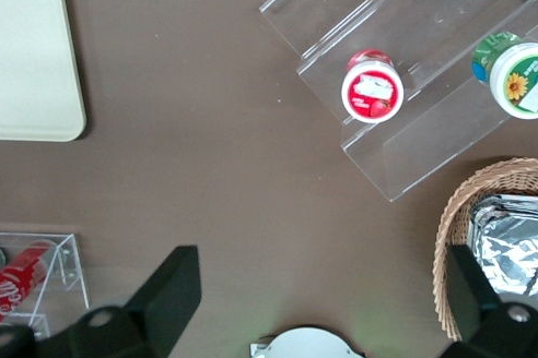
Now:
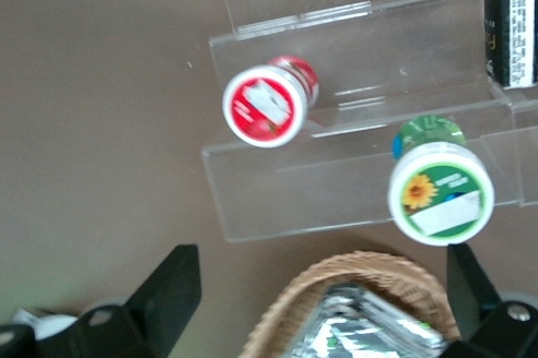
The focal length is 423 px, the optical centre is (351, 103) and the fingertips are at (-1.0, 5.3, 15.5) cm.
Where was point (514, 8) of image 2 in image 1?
out of view
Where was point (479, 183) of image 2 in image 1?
out of view
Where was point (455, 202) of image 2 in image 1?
out of view
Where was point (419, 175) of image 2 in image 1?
[510, 75]
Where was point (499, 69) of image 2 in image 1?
out of view
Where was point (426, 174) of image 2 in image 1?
[514, 72]
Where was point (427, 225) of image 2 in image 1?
[532, 105]
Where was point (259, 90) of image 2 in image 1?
[364, 82]
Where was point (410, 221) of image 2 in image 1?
[520, 108]
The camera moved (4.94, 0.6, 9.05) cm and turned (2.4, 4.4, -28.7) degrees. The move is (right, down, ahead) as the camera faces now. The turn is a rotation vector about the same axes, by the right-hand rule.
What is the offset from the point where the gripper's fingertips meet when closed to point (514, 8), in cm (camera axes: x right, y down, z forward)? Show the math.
Match in image 1: out of view, so can't triangulate
Estimated depth ≈ 28.5 cm
Right of the camera ≈ 11.1 cm
Down from the camera ≈ -6.5 cm
From the fingertips = (right, down, depth) - fingertips = (11.1, -6.5, 28.5) - (-1.0, 5.3, 15.5) = (12.1, -11.8, 13.0) cm
Between the fingers? no
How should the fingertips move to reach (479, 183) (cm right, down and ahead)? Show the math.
Match in image 1: out of view, so can't triangulate
Estimated depth ≈ 21.8 cm
Right of the camera = (x - centre x) * depth / focal length = (479 - 351) * 21.8 / 423 = 6.6 cm
Down from the camera = (y - centre y) * depth / focal length = (183 - 103) * 21.8 / 423 = 4.1 cm
From the fingertips = (right, down, depth) - fingertips = (6.6, 4.1, 21.8) - (-1.0, 5.3, 15.5) = (7.6, -1.2, 6.3) cm
Between the fingers? no
